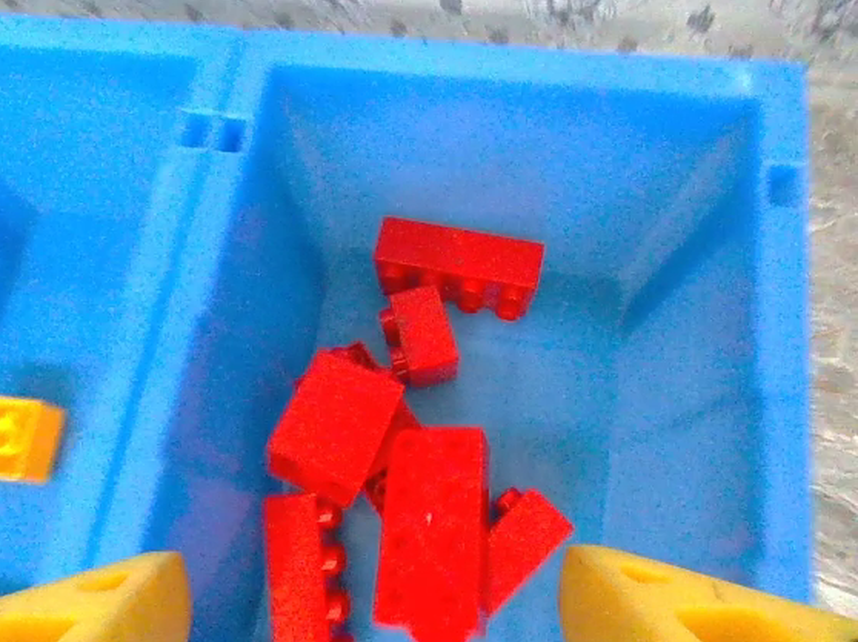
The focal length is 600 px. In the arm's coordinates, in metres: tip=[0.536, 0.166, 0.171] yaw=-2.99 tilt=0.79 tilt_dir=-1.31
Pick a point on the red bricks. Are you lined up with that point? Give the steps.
Red bricks: at (397, 504)
Spot straight below the gripper: (407, 572)
Offset right in the picture ≈ -0.003 m
Offset up in the picture ≈ 0.021 m
Picture right, in the arm's axes = (cos(yaw), sin(yaw)) = (cos(-2.99), sin(-2.99)) = (-0.989, -0.151)
Picture up, in the arm's axes = (-sin(yaw), cos(yaw)) = (0.151, -0.989)
Move = offset right · picture right + offset up · picture up = -0.003 · (-0.989, -0.151) + 0.021 · (0.151, -0.989) = (0.006, -0.020) m
New position = tip + move = (0.536, 0.166) + (0.006, -0.020) = (0.542, 0.146) m
Distance to move = √(0.006² + (-0.020)²) = 0.021 m
Lined up (within 0.02 m)? 0.021 ≥ 0.02, so no
